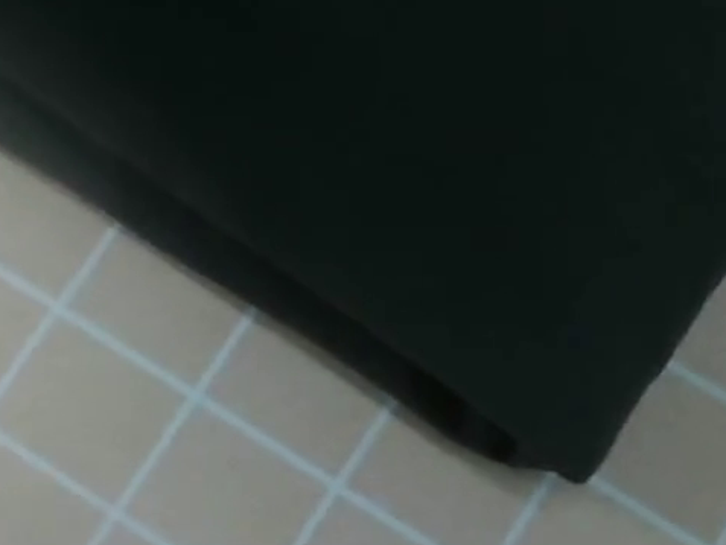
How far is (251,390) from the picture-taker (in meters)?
0.38

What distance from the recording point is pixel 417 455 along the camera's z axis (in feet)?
1.23

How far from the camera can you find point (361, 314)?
0.37 m

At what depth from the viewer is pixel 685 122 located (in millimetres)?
385

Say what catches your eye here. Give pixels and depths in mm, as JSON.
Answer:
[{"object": "shirt", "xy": [341, 49], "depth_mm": 398}]

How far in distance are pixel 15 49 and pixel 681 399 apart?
0.704 feet

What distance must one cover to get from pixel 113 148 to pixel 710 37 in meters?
0.17

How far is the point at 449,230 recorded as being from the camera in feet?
1.24

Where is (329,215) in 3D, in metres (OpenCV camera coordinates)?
(-0.009, -0.016, 0.383)

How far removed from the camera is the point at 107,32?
0.41 meters

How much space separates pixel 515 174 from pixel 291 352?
0.261 ft

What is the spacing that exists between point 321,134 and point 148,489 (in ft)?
0.36

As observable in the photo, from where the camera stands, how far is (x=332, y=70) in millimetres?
396

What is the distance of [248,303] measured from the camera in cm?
39.0

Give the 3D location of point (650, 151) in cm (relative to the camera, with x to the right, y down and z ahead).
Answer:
(8.0, -3.3, 38.2)
